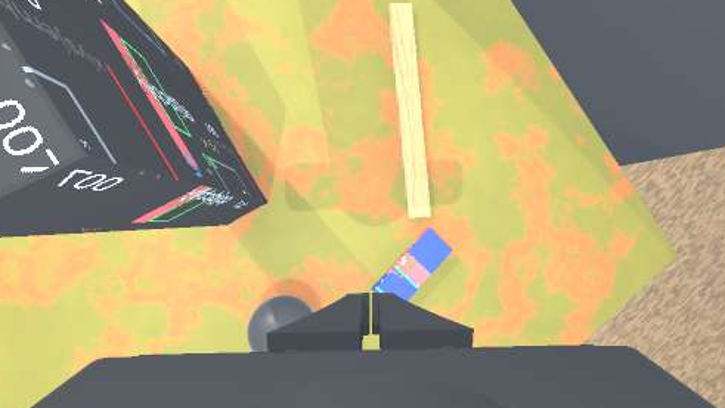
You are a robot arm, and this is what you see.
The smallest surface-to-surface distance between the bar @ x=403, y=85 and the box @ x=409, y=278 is 0.009 m.
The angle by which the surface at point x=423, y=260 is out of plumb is 90 degrees.
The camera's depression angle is 84 degrees.
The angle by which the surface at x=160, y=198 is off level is 90 degrees.
